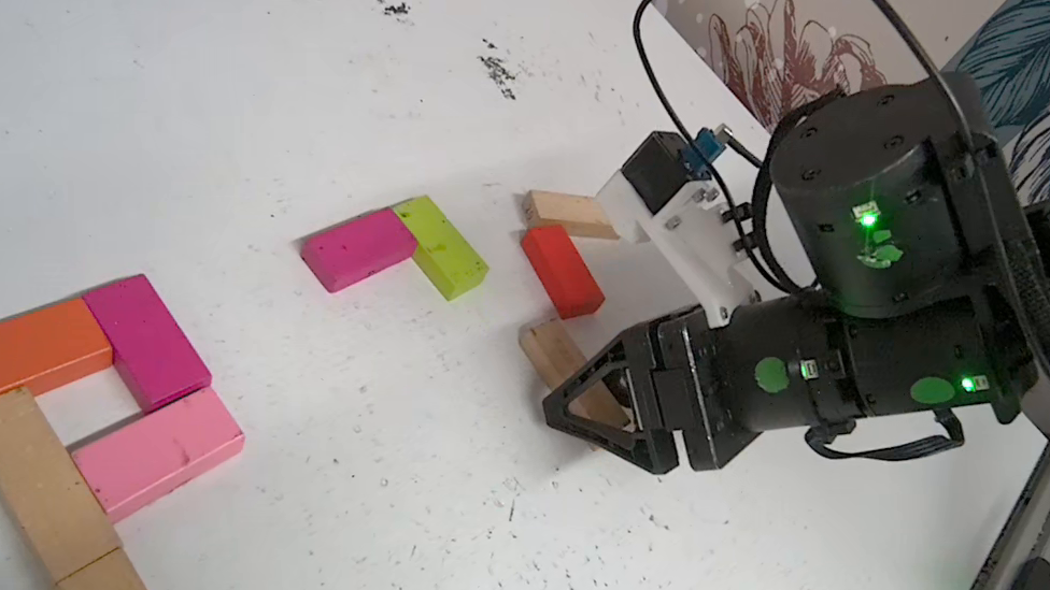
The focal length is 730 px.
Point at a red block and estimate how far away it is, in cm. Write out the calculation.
Position in the image: (562, 270)
Endpoints: (538, 226), (586, 314)
Apparent size = √((586 − 538)² + (314 − 226)²) = 100 px
Physical size ≈ 6.4 cm
Distance from the camera = focal length × physical size / apparent size = 730 × 6.4 / 100 = 46.7 cm
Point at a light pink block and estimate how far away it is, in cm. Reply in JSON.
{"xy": [182, 440], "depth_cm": 30.4}
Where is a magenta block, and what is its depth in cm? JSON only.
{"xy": [375, 243], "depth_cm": 41.0}
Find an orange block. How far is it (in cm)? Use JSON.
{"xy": [38, 350], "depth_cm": 29.9}
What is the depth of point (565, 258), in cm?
47.2
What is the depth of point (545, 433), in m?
0.405
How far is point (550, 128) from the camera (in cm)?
57.2
